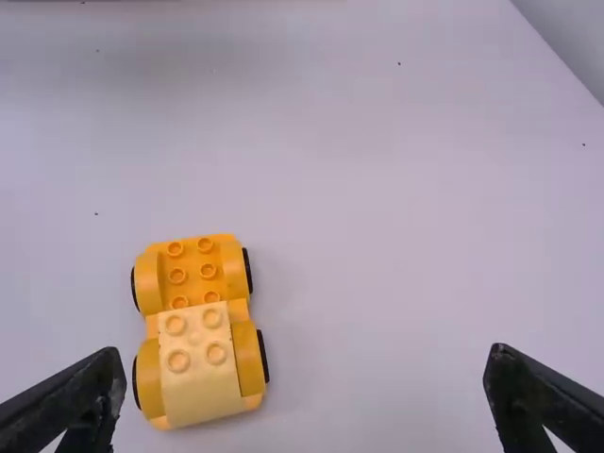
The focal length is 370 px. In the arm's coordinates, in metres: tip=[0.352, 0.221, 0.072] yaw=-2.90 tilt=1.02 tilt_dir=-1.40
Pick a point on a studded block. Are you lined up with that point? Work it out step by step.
Studded block: pixel (200, 362)
Going straight down, the gripper lands at: (282, 413)
Offset right in the image ≈ -0.037 m
Offset up in the image ≈ 0.015 m
Image right, in the arm's axes = (cos(yaw), sin(yaw)) = (cos(-2.90), sin(-2.90)) = (-0.971, -0.239)
Image up, in the arm's axes = (-sin(yaw), cos(yaw)) = (0.239, -0.971)
Move = offset right × image right + offset up × image up = -0.037 × (-0.971, -0.239) + 0.015 × (0.239, -0.971) = (0.040, -0.006) m
Goal = tip + move = (0.352, 0.221) + (0.040, -0.006) = (0.392, 0.215) m
Length of the move = √(0.040² + (-0.006)²) = 0.040 m
Lined up (within 0.02 m)? 0.040 ≥ 0.02, so no
